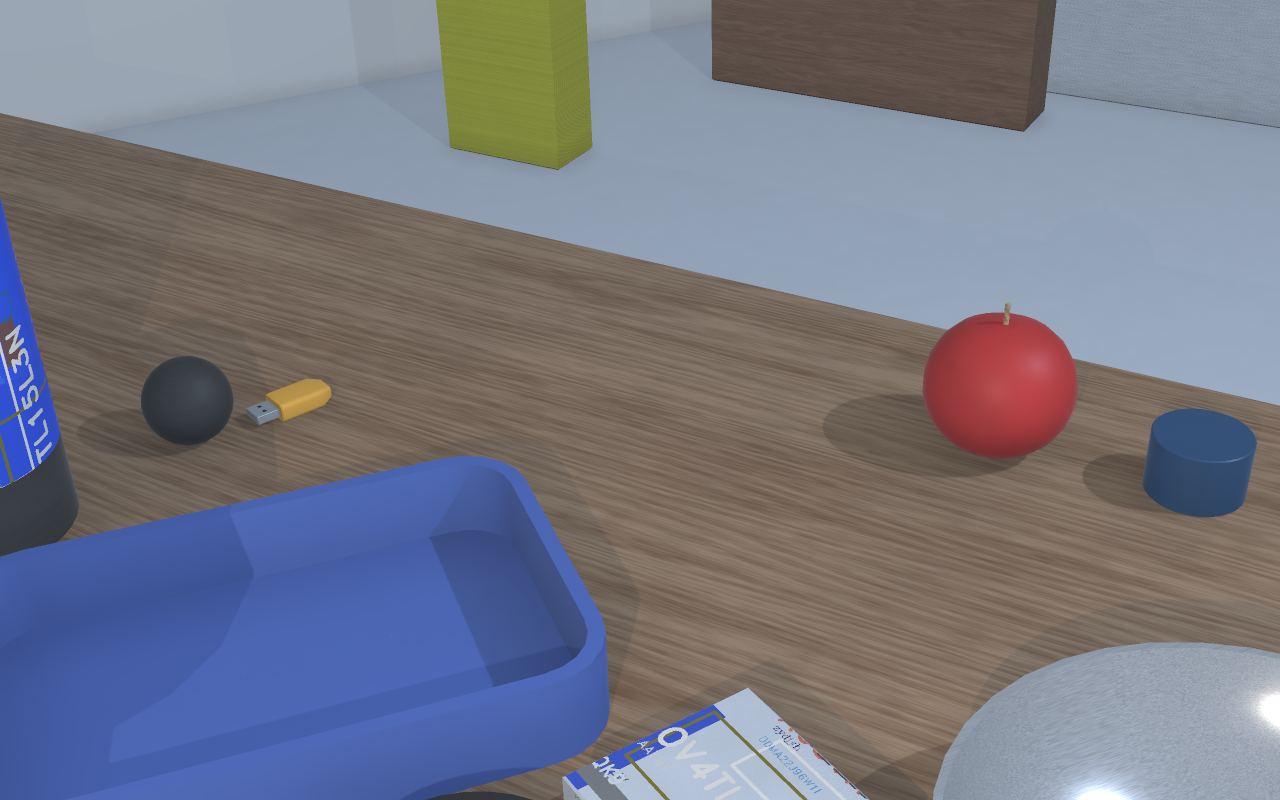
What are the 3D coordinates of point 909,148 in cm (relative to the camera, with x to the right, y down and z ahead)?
(55.0, -51.3, 319.3)

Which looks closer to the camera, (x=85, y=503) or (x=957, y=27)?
(x=85, y=503)

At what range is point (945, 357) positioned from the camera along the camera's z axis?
0.71 m

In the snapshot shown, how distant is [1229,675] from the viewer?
1.764ft

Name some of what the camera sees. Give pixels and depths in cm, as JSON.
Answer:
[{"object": "plug", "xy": [291, 401], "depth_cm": 77.1}]

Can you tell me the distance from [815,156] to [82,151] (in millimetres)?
2234

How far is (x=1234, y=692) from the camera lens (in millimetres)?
537

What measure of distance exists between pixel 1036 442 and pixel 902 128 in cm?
267.7

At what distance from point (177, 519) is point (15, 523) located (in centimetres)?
8.4

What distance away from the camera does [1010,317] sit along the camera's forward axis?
71.2 centimetres

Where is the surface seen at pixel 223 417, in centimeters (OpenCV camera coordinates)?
(-19.8, 0.8, 74.6)

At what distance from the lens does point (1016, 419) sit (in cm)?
69.1

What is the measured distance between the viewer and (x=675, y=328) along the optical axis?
0.84 metres

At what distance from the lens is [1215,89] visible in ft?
10.68

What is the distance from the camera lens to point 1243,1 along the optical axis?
3147 mm

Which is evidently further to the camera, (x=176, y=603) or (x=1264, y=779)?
(x=176, y=603)

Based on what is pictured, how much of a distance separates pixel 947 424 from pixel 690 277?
0.23 m
